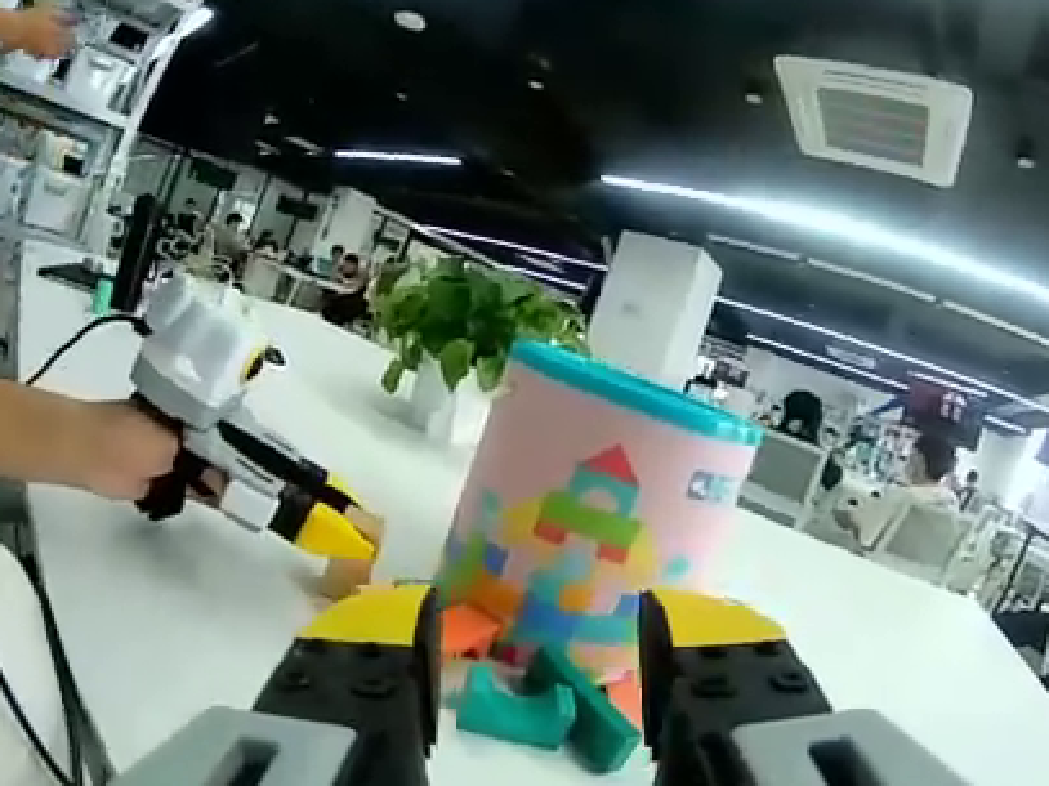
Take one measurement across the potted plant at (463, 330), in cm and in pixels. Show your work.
Physical size ≈ 31.3 cm
Opposite edges: (385, 385), (534, 283)
Apparent size = √((534 − 385)² + (385 − 283)²) = 181 px
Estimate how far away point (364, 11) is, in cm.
315.4
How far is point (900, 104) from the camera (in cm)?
179.4
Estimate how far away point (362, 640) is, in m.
0.082
